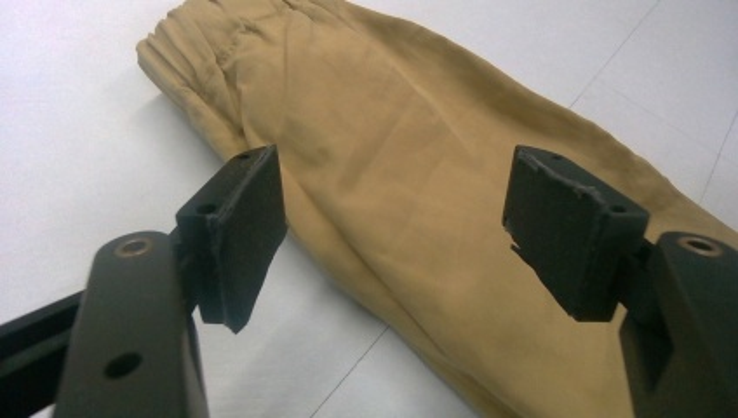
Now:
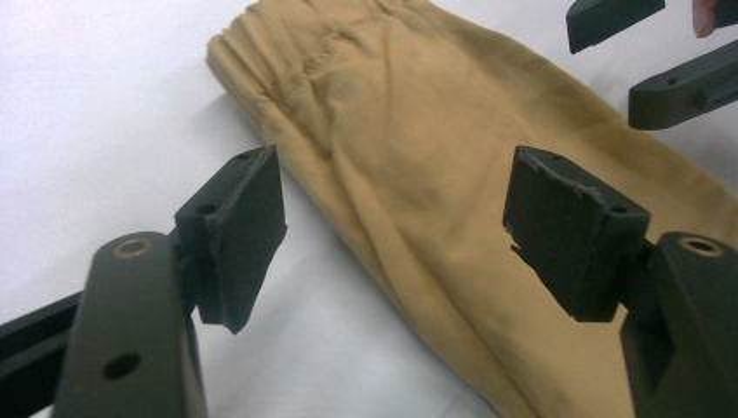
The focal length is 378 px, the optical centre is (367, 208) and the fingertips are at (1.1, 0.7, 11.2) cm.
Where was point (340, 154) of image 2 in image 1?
[248, 128]
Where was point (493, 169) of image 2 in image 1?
[390, 132]
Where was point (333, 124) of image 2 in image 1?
[241, 104]
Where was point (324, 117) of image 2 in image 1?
[236, 99]
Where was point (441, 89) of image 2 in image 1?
[335, 67]
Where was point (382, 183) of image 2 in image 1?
[284, 149]
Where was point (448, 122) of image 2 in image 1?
[343, 95]
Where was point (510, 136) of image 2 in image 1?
[410, 105]
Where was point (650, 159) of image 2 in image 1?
[548, 118]
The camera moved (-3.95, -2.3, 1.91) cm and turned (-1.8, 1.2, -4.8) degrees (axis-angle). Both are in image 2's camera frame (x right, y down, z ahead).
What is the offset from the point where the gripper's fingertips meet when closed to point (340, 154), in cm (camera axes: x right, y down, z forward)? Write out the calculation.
Same point in image 1: (248, 128)
Lens distortion: small
Without the rotation = (248, 128) rotated by (1.8, -1.2, 4.8) degrees = (246, 105)
Disparity in x = 246 − 340 = -94 px
Pixels from centre = 246 − 367 = -121 px
Depth = (focal length × move right − pixels from centre × move ahead) / disparity = (378 × (-3.95) − (-121) × 1.91) / (-94) = (-1493.1 − (-231.11)) / (-94) = -1261.99 / (-94) = 13.4 cm
Right of the camera = (x − centre x) × depth / focal length = (340 − 367) × 13.4 / 378 = -1.0 cm
Down from the camera = (y − centre y) × depth / focal length = (154 − 208) × 13.4 / 378 = -1.9 cm
Offset = (right, down, depth) − fingertips = (-1.0, -1.9, 13.4) − (1.1, 0.7, 11.2) = (-2.1, -2.6, 2.2) cm
Between the fingers? no
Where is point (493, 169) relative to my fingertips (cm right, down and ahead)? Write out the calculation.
Same point in image 1: (390, 132)
Lens distortion: small
Without the rotation = (390, 132) rotated by (1.8, -1.2, 4.8) degrees = (389, 122)
Disparity in x = 389 − 493 = -104 px
Pixels from centre = 389 − 367 = 22 px
Depth = (focal length × move right − pixels from centre × move ahead) / disparity = (378 × (-3.95) − 22 × 1.91) / (-104) = (-1493.1 − 42.02) / (-104) = -1535.12 / (-104) = 14.8 cm
Right of the camera = (x − centre x) × depth / focal length = (493 − 367) × 14.8 / 378 = 4.9 cm
Down from the camera = (y − centre y) × depth / focal length = (169 − 208) × 14.8 / 378 = -1.5 cm
Offset = (right, down, depth) − fingertips = (4.9, -1.5, 14.8) − (1.1, 0.7, 11.2) = (3.8, -2.2, 3.6) cm
Between the fingers? no
